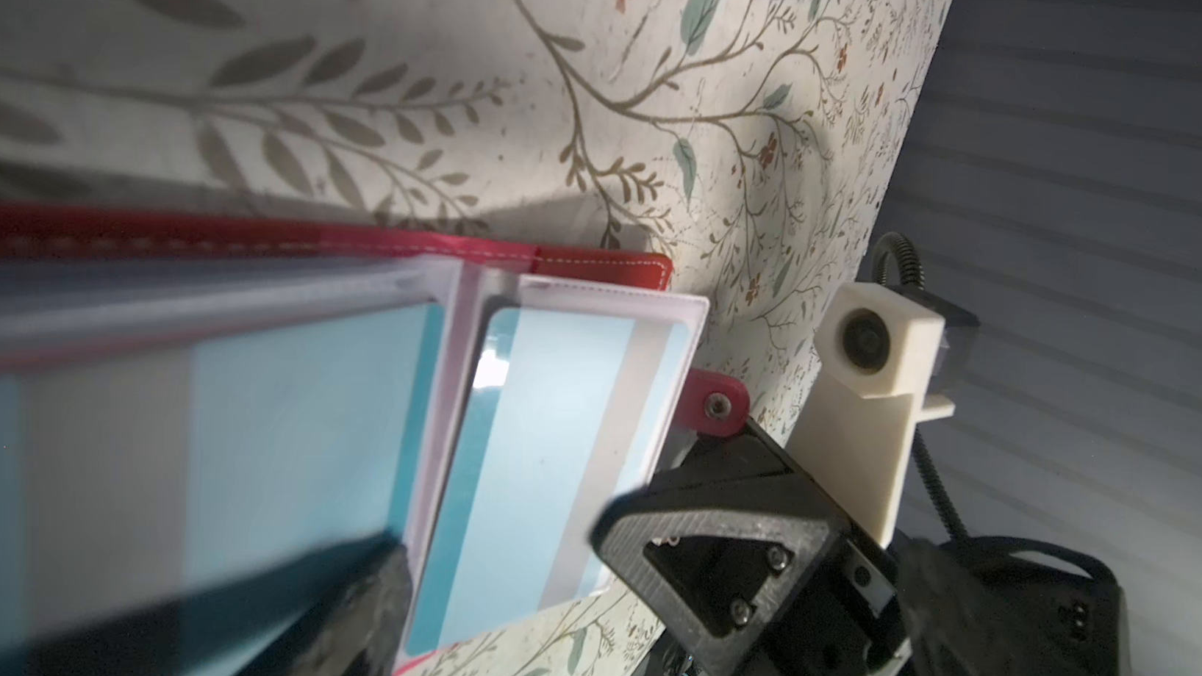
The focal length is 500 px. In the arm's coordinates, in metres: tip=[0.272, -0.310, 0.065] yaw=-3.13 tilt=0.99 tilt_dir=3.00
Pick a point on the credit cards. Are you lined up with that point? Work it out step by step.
Credit cards: pixel (548, 448)
Spot straight below the gripper: (507, 473)
Gap right in the image ~ 0.010 m
Gap up in the image ~ 0.000 m
Image right, in the arm's axes = (cos(yaw), sin(yaw)) = (cos(-3.13), sin(-3.13)) = (-1.000, -0.012)
Image up, in the arm's axes = (-sin(yaw), cos(yaw)) = (0.012, -1.000)
Move = gap right * image right + gap up * image up = 0.010 * (-1.000, -0.012) + 0.000 * (0.012, -1.000) = (-0.010, 0.000) m
Goal = tip + move = (0.272, -0.310) + (-0.010, 0.000) = (0.262, -0.310) m
Distance to move = sqrt((-0.010)**2 + 0.000**2) = 0.010 m
Lined up (within 0.02 m)? 0.010 < 0.02, so yes
